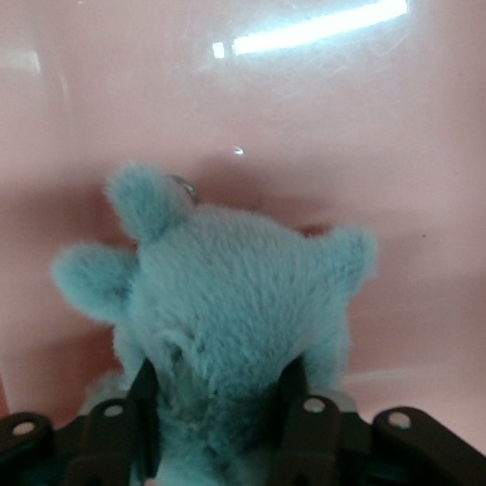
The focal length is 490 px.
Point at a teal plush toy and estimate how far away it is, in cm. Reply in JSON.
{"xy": [224, 295], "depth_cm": 12.7}
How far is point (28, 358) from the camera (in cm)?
19.8
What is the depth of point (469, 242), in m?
0.187
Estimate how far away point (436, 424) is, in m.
0.108
